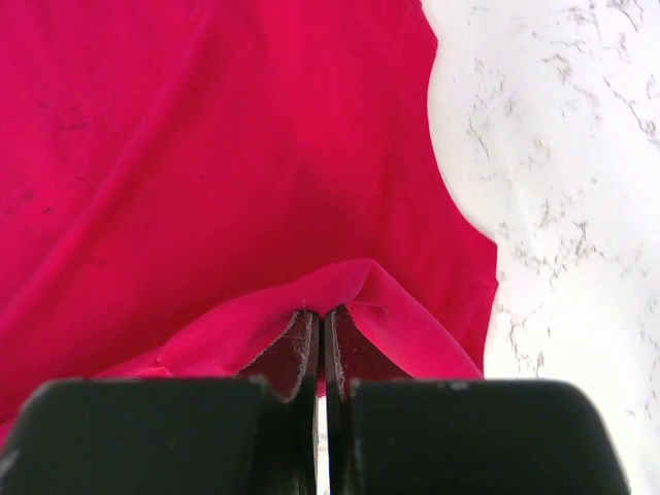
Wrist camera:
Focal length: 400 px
Q: what is distance of the point at (91, 301) to the camera
(in inches)
A: 10.3 in
Q: How much farther than the point at (335, 356) is the point at (325, 81) from the camera (inches)?
A: 6.2 in
Q: is the point at (449, 257) further away than 20 in from cam
A: no
Q: What's the depth to the point at (568, 17) (inches)?
A: 9.9 in
